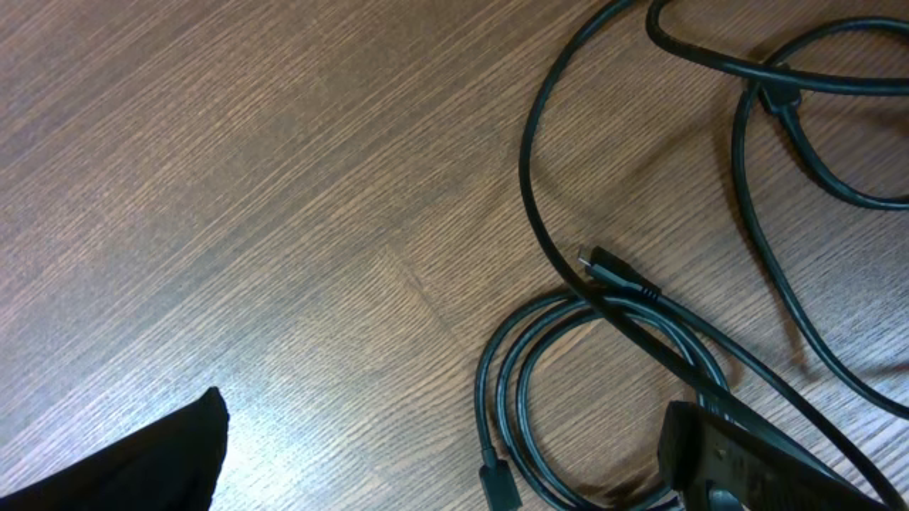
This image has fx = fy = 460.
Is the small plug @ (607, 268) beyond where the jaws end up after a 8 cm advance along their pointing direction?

Yes.

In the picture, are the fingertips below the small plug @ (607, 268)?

Yes.

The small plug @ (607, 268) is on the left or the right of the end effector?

right

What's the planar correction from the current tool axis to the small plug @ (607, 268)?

Right by 7.7 cm, down by 3.0 cm.

